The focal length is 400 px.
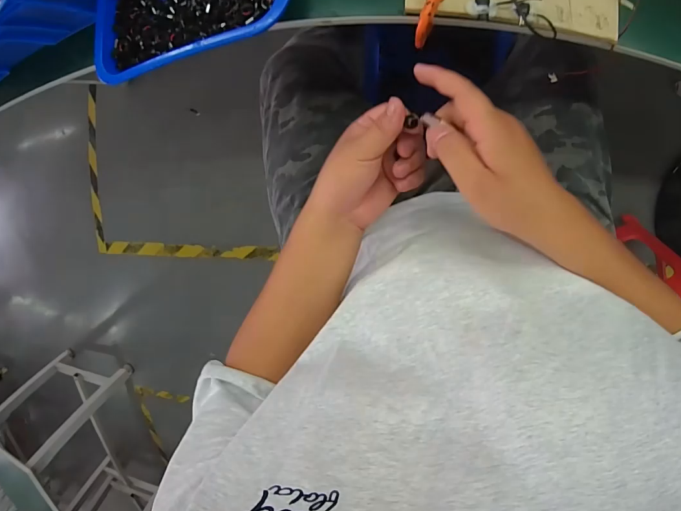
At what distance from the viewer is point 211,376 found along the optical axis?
0.384 m

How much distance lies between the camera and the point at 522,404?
214 mm

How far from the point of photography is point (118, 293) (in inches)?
56.01

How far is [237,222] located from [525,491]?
1164 mm

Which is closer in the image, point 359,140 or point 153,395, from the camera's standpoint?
point 359,140

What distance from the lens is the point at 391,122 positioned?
31.7 cm

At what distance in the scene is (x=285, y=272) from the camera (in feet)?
1.222

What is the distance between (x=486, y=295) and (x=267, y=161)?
0.389 meters

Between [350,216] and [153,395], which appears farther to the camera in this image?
[153,395]

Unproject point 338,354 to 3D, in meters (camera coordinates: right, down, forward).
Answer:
(-0.003, 0.085, 0.337)

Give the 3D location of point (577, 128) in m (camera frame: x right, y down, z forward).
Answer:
(0.307, -0.175, 0.441)

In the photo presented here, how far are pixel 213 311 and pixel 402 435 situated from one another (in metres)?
1.193

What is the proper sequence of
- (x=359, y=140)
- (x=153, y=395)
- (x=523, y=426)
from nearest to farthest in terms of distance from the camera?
1. (x=523, y=426)
2. (x=359, y=140)
3. (x=153, y=395)

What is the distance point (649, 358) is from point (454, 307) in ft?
0.524

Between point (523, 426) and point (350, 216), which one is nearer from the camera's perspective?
point (523, 426)

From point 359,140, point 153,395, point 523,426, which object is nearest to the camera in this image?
point 523,426

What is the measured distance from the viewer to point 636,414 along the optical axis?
181mm

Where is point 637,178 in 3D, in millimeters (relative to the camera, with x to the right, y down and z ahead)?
(890, -251, 946)

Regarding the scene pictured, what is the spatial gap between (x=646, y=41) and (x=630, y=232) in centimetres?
67.5

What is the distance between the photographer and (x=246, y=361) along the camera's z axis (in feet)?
1.285

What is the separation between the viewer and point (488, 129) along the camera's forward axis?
26.4 cm

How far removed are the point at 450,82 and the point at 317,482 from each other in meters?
0.291

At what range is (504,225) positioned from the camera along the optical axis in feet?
0.916
